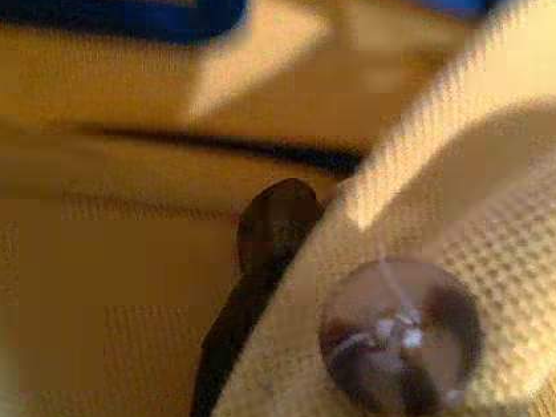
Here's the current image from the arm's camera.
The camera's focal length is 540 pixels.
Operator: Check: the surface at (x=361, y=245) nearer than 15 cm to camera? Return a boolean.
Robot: true
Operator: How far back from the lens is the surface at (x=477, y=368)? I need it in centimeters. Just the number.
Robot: 5.8
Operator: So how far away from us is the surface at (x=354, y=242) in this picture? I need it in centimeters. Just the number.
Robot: 6.4
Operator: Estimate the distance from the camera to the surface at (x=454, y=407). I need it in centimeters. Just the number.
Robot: 5.7
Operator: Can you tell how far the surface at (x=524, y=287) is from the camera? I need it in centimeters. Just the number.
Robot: 5.9
